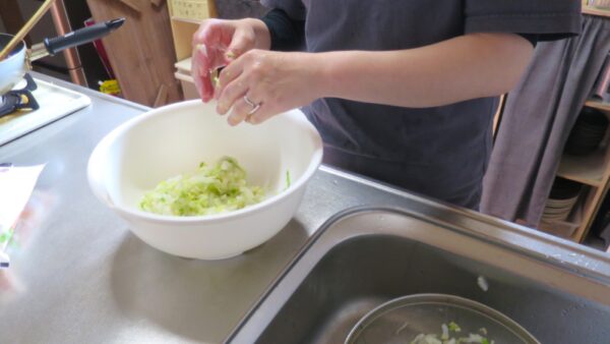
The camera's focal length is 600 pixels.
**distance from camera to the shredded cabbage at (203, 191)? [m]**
0.746 m.

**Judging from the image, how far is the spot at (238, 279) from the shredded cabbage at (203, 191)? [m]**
0.126 m.

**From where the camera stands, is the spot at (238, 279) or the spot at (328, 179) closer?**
The spot at (238, 279).

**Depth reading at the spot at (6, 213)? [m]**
0.764 m.

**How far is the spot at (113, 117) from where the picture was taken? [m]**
0.999 m.

